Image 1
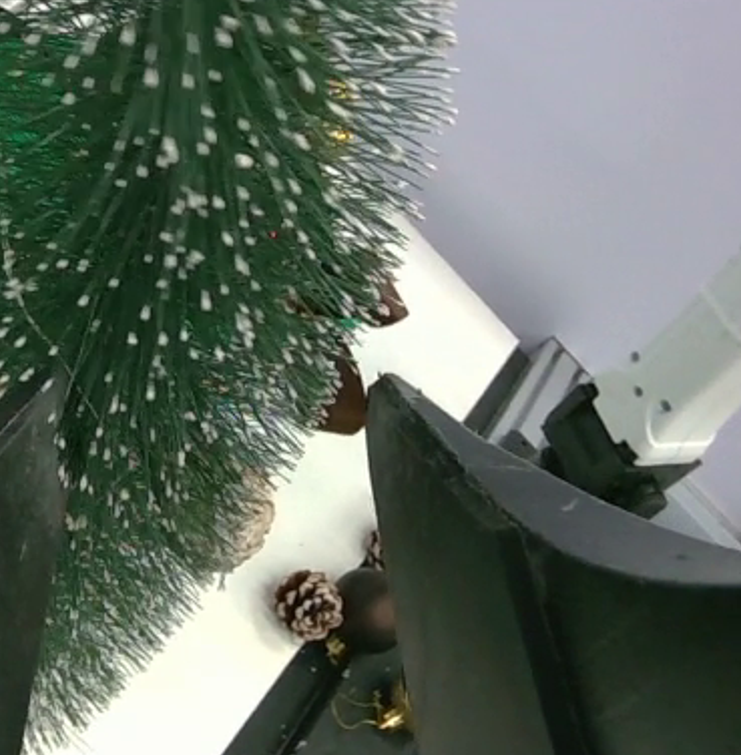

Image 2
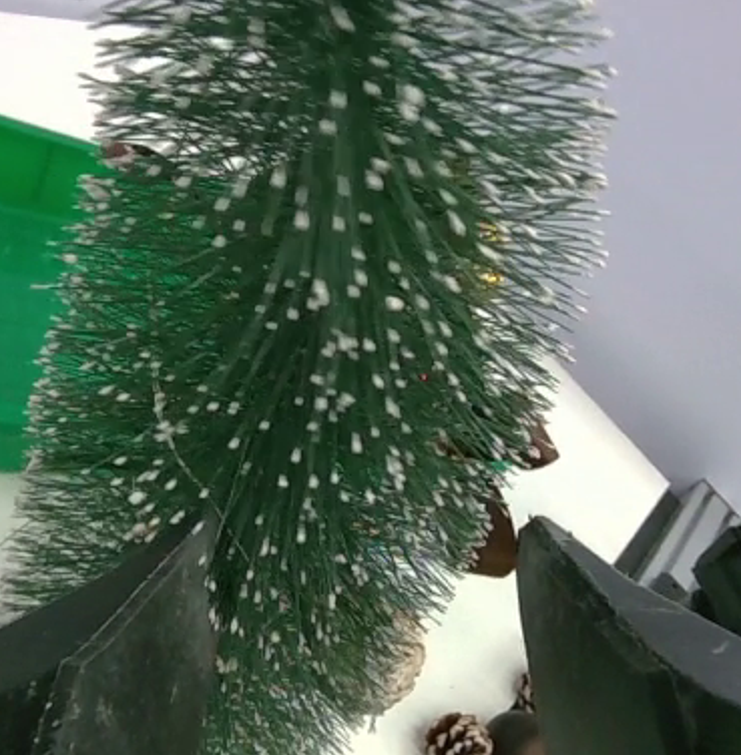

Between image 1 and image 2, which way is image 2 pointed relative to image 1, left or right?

Left.

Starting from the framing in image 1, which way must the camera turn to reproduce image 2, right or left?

Left.

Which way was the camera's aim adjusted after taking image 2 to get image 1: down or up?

Down.

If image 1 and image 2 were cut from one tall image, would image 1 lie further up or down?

Down.

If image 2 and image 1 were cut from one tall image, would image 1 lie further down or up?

Down.

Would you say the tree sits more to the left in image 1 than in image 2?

Yes.

